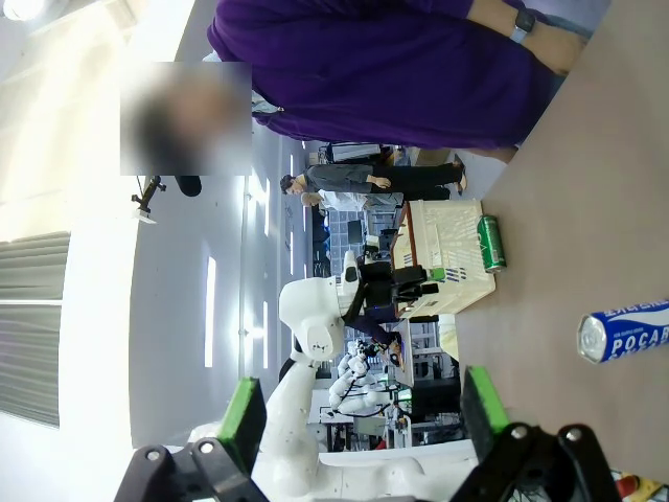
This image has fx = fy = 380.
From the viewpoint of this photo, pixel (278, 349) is 4.38 metres away.
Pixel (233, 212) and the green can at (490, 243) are 2.98 metres apart.
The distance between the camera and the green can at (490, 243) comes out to 0.81 metres.
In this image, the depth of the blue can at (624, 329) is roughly 0.29 metres.
